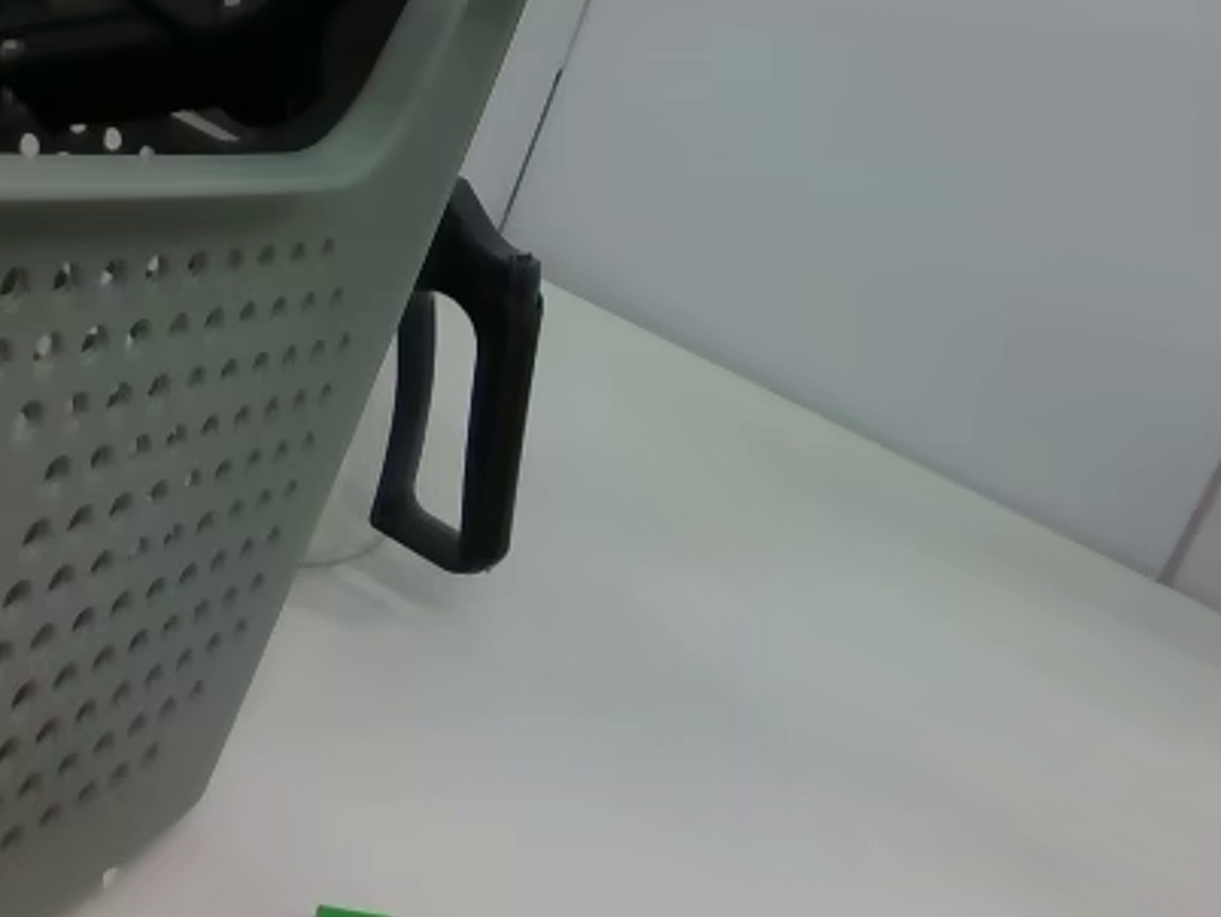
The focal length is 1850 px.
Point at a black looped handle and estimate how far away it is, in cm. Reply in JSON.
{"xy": [475, 268], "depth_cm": 49.7}
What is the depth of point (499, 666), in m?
0.53
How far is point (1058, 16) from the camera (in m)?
0.89
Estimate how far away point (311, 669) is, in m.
0.48
